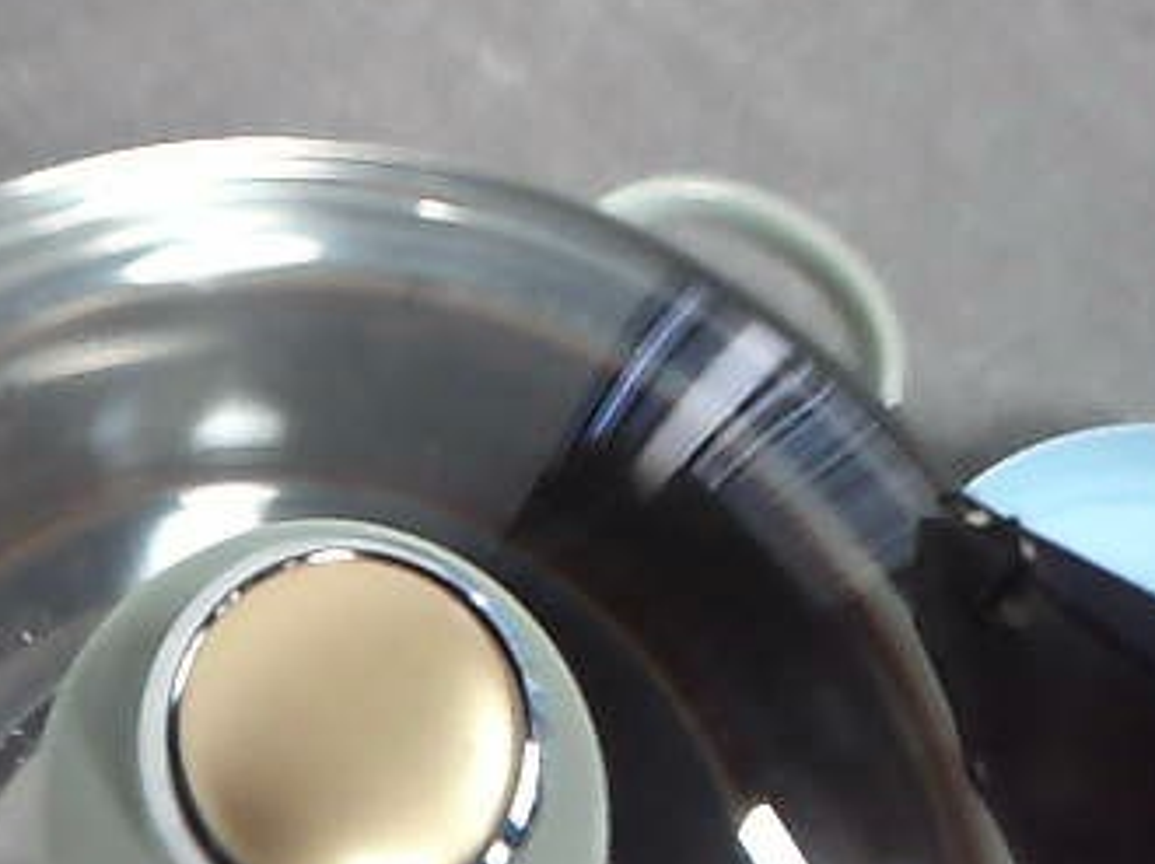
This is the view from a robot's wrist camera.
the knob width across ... 0.04 metres
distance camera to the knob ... 0.18 metres
